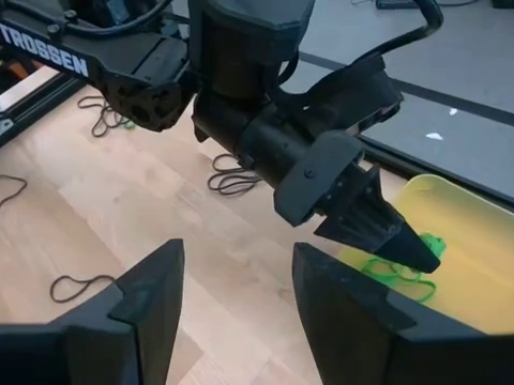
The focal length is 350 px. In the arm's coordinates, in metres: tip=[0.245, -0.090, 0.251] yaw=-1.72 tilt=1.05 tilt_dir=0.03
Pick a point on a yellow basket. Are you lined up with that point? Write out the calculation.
Yellow basket: pixel (490, 277)
Where the gripper would land if lowered straight down: below the picture
Offset right in the picture ≈ 0.183 m
Offset up in the picture ≈ 0.083 m
Picture right, in the arm's axes = (cos(yaw), sin(yaw)) = (cos(-1.72), sin(-1.72)) = (-0.149, -0.989)
Picture up, in the arm's axes = (-sin(yaw), cos(yaw)) = (0.989, -0.149)
Move = offset right · picture right + offset up · picture up = 0.183 · (-0.149, -0.989) + 0.083 · (0.989, -0.149) = (0.055, -0.193) m
Goal = tip + move = (0.245, -0.090) + (0.055, -0.193) = (0.300, -0.283) m
Distance to move = √(0.055² + (-0.193)²) = 0.201 m
Lined up (within 0.02 m)? 0.201 ≥ 0.02, so no
